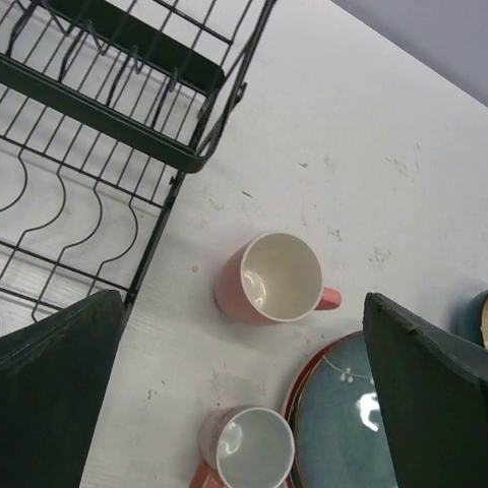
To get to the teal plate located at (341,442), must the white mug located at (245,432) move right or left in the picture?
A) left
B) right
B)
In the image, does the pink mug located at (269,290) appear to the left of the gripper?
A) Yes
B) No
B)
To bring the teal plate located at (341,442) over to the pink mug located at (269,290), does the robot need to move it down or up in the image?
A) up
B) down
A)
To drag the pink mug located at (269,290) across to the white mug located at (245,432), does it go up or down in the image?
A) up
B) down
B)
